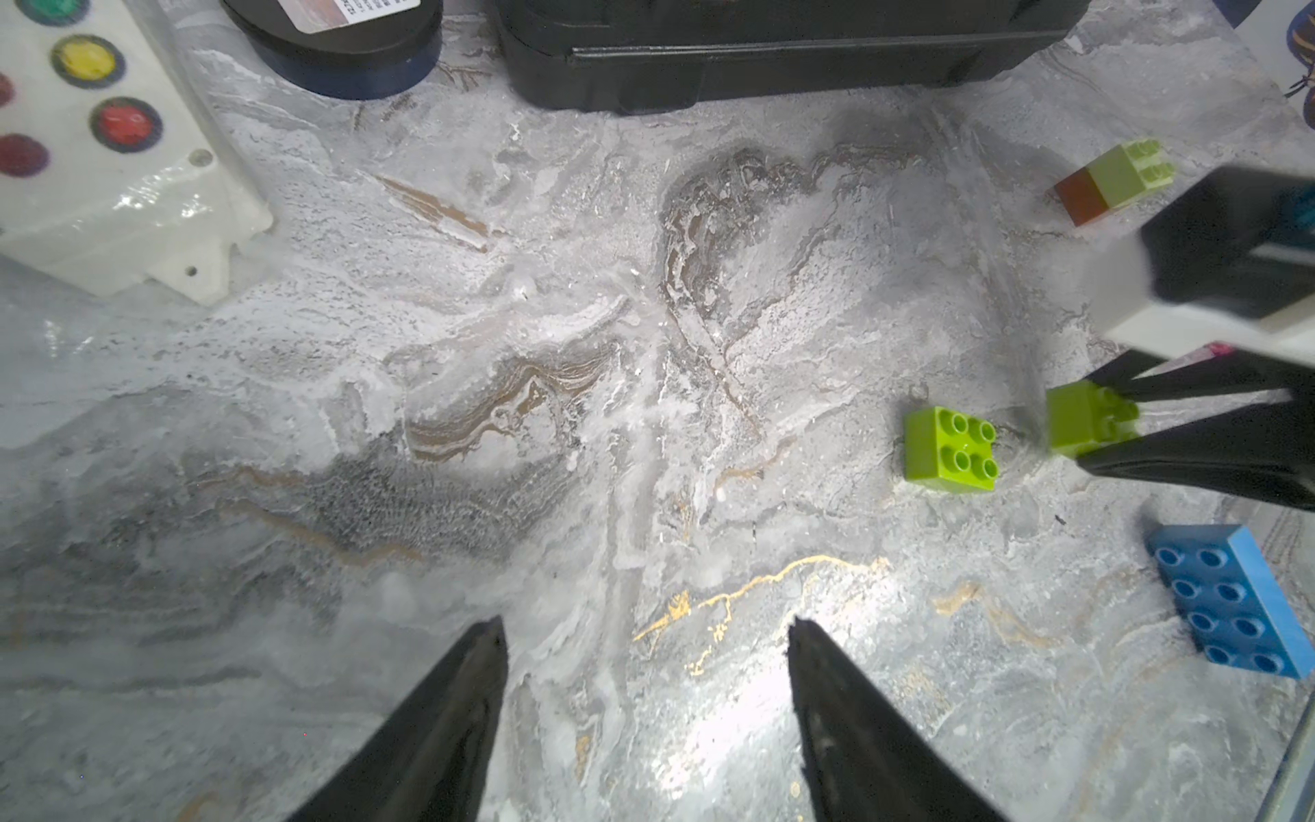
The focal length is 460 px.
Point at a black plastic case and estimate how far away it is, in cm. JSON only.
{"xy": [596, 55], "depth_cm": 18.3}
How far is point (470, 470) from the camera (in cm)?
16.8
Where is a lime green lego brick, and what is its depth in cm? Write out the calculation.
Location: (947, 438)
Edges: (951, 410), (951, 491)
Size in pixels = 491 - 410 = 81 px
Actual size ≈ 3.5 cm
Depth = focal length · actual size / size in pixels = 460 · 3.5 / 81 = 19.9 cm
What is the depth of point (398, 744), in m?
0.063
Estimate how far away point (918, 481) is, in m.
0.214
